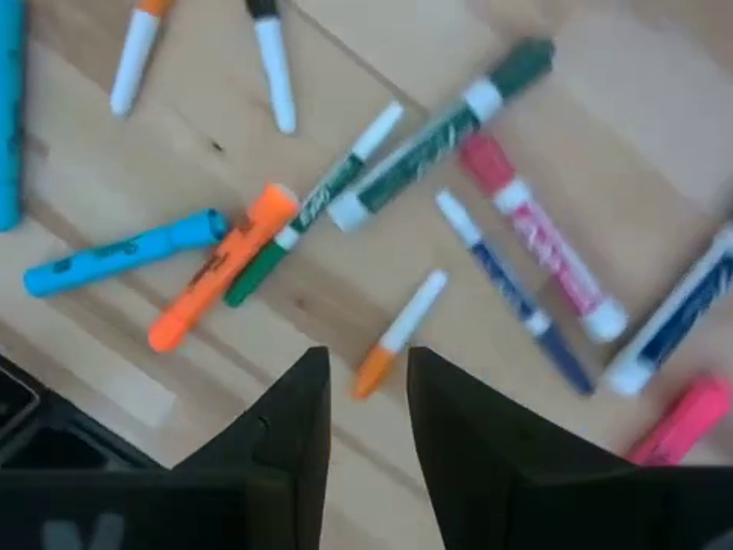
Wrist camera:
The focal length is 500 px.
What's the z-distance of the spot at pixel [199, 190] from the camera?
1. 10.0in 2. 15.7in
1
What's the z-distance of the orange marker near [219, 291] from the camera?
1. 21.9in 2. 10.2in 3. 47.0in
2
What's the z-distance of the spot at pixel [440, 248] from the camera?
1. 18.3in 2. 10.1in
2
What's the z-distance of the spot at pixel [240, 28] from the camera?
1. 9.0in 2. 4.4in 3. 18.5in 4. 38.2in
1
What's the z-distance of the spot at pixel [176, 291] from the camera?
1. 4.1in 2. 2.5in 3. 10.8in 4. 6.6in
3
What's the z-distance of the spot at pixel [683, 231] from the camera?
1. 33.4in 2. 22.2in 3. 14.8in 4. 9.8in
4
